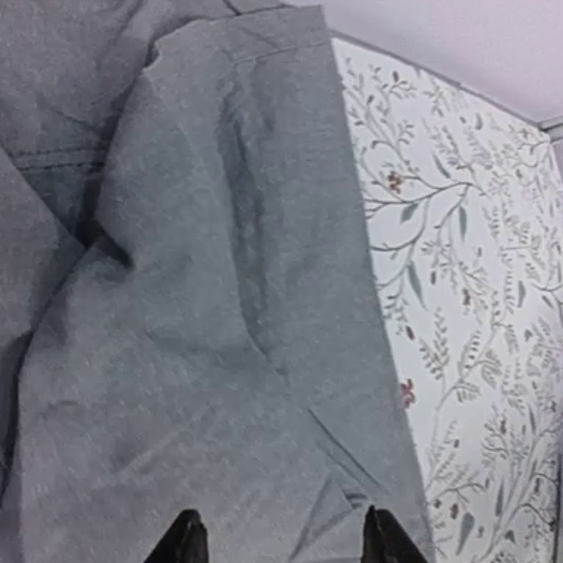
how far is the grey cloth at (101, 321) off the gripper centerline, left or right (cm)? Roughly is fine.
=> 6 left
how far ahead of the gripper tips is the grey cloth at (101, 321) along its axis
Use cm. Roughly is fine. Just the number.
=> 6
